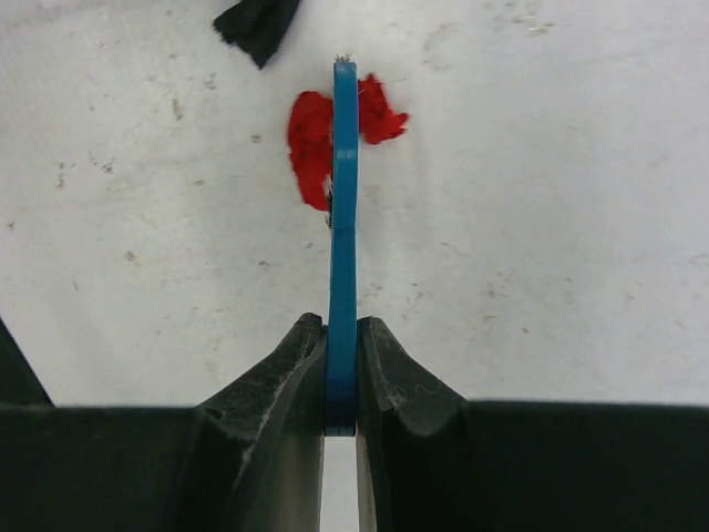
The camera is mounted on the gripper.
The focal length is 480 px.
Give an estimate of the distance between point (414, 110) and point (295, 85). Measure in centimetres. 6.8
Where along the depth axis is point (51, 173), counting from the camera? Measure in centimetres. 27.2
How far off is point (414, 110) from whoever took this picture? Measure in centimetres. 27.1
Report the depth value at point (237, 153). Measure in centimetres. 27.5
